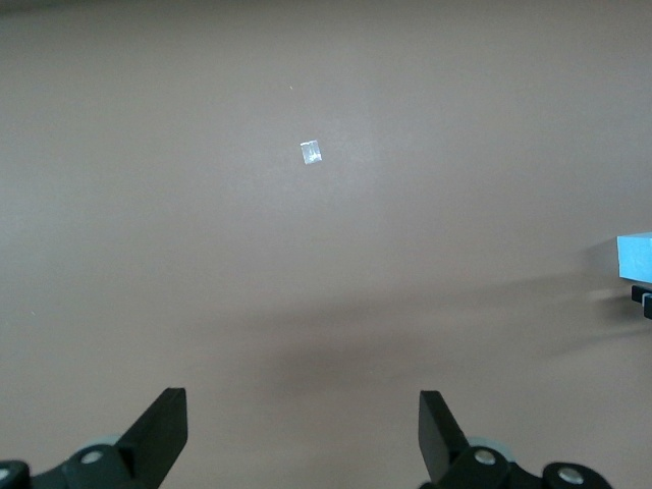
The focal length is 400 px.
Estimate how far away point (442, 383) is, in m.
0.587
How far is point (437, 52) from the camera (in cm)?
54.3
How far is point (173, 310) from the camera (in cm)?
58.4
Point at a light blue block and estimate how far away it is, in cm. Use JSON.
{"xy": [635, 247], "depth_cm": 54.9}
